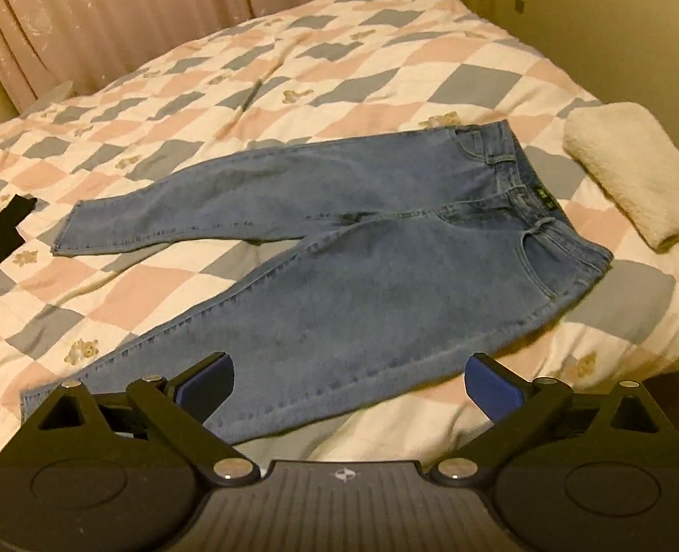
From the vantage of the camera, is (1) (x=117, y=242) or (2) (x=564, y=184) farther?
(1) (x=117, y=242)

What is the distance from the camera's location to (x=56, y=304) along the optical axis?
57.1cm

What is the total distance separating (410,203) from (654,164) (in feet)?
1.49

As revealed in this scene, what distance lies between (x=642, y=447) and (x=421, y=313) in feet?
1.32

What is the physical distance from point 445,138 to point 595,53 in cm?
147.6

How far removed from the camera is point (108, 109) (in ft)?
3.28

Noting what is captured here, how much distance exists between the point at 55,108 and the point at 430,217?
4.809ft

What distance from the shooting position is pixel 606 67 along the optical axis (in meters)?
1.25

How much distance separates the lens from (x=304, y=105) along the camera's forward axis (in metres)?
0.79

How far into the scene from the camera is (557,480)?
48mm

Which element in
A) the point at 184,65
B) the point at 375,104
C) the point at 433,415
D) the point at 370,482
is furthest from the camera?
the point at 184,65

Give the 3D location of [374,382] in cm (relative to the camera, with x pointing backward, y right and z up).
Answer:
(-39.9, 3.8, -11.6)

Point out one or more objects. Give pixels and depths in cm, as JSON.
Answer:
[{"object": "folded cream towel", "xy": [639, 171], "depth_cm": 46.1}]

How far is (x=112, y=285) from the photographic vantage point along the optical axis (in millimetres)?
585

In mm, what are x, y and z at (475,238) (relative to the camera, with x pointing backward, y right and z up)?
(-481, 181, 50)

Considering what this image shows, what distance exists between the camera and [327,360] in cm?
43.4

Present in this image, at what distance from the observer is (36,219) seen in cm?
72.5

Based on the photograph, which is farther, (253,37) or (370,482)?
(253,37)
